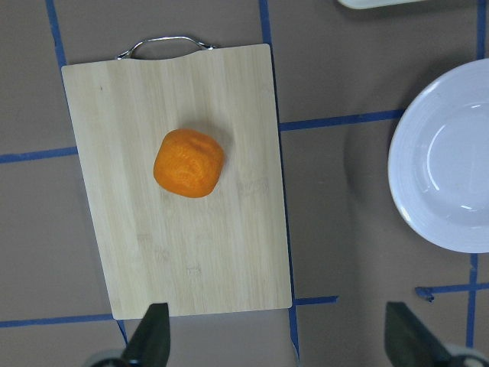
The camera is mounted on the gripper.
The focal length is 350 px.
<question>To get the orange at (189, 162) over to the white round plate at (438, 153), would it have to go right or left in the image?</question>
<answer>Right.</answer>
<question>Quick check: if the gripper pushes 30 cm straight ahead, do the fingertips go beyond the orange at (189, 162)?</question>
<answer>Yes.</answer>
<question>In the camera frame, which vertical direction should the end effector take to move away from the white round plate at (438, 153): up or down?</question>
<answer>Down.</answer>
